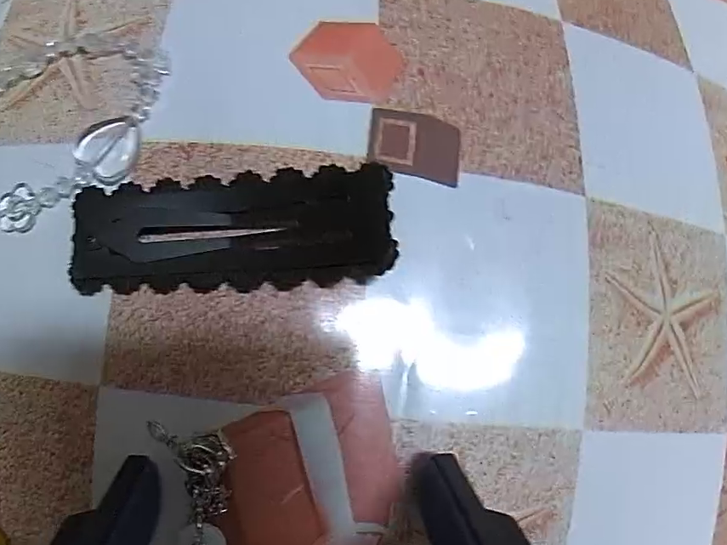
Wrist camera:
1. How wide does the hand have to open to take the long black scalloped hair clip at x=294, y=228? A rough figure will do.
3 centimetres
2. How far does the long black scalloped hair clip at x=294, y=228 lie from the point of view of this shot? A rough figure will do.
12 centimetres
